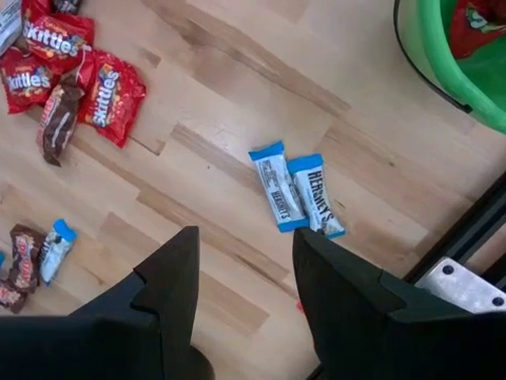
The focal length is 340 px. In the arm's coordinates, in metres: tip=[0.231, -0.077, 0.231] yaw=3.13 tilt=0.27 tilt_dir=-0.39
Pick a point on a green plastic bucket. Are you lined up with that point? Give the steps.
Green plastic bucket: pixel (502, 83)
Where the gripper would land: (297, 146)
Offset right in the image ≈ 0.155 m
Offset up in the image ≈ 0.058 m
Image right, in the arm's axes = (cos(yaw), sin(yaw)) = (cos(3.13), sin(3.13)) = (-1.000, 0.012)
Image up, in the arm's axes = (-sin(yaw), cos(yaw)) = (-0.012, -1.000)
Move = offset right · image right + offset up · image up = 0.155 · (-1.000, 0.012) + 0.058 · (-0.012, -1.000) = (-0.156, -0.056) m
Target = tip + move = (0.231, -0.077) + (-0.156, -0.056) = (0.075, -0.133) m
Length of the move = √((-0.156)² + (-0.056)²) = 0.166 m
Lined up (within 0.02 m)? 0.166 ≥ 0.02, so no
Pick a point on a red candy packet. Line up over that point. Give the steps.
Red candy packet: pixel (115, 89)
Where the gripper would land: (297, 146)
Offset right in the image ≈ -0.181 m
Offset up in the image ≈ 0.053 m
Image right, in the arm's axes = (cos(yaw), sin(yaw)) = (cos(3.13), sin(3.13)) = (-1.000, 0.012)
Image up, in the arm's axes = (-sin(yaw), cos(yaw)) = (-0.012, -1.000)
Move = offset right · image right + offset up · image up = -0.181 · (-1.000, 0.012) + 0.053 · (-0.012, -1.000) = (0.180, -0.055) m
Target = tip + move = (0.231, -0.077) + (0.180, -0.055) = (0.411, -0.132) m
Length of the move = √(0.180² + (-0.055)²) = 0.188 m
Lined up before the move (within 0.02 m)? 0.188 ≥ 0.02, so no
